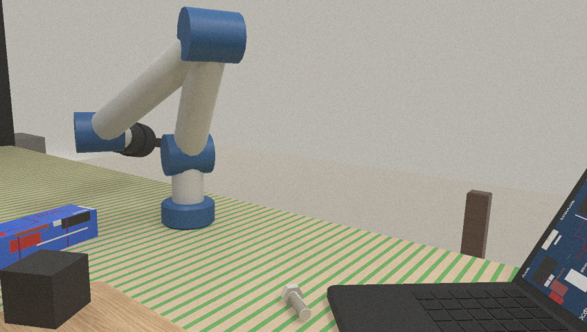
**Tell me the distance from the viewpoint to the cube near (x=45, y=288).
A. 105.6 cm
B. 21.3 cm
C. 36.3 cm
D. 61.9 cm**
C

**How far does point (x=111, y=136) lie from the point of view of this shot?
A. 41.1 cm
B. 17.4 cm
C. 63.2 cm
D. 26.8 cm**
C

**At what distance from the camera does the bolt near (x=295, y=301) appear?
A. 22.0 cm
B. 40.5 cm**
B

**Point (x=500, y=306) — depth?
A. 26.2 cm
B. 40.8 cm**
B

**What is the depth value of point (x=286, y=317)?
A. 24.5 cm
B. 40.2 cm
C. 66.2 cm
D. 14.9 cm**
B

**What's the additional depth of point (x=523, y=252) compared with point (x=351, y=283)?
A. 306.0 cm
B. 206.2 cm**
B

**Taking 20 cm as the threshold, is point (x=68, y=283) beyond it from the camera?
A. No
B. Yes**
B

